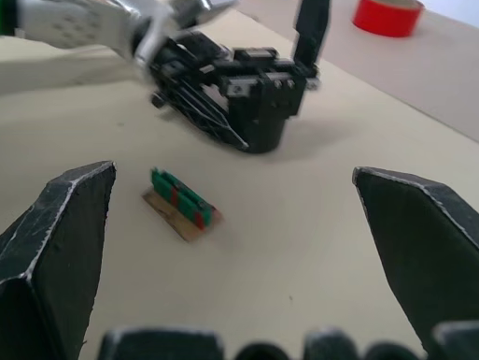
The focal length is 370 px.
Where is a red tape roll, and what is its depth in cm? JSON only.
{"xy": [385, 13], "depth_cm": 53.7}
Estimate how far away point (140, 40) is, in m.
0.318
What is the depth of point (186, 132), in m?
0.292
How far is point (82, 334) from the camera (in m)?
0.074
